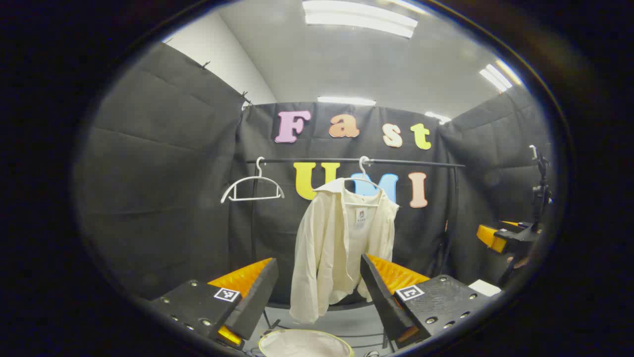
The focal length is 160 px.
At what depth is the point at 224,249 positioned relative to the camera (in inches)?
37.91

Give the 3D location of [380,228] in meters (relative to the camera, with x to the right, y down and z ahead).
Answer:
(0.295, 0.244, 0.655)

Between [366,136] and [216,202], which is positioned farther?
[366,136]

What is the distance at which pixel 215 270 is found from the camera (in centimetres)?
78.8

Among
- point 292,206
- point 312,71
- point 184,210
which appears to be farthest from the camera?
point 312,71

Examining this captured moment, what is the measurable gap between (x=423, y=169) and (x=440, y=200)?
383mm

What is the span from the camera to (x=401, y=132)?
49.44 inches

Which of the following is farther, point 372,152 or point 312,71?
point 312,71

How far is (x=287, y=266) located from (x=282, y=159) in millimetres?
1047

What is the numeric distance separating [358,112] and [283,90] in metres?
2.20

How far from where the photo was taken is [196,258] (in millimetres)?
669

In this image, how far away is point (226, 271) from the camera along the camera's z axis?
2.942 feet

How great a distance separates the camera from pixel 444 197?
3.814 feet

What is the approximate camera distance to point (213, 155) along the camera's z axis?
998 millimetres

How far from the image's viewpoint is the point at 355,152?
1264 mm

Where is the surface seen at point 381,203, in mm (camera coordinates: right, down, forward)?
(292, 113, 665)

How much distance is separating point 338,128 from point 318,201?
101.1 cm

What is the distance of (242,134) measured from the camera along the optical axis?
128.0 cm

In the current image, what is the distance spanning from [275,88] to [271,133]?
7.048 ft

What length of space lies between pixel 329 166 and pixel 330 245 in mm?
862

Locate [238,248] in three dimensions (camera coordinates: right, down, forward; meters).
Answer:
(-0.660, 0.652, 1.126)

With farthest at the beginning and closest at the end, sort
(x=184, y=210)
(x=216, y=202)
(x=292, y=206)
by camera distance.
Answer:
(x=292, y=206), (x=216, y=202), (x=184, y=210)

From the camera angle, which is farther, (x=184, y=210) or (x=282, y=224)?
(x=282, y=224)
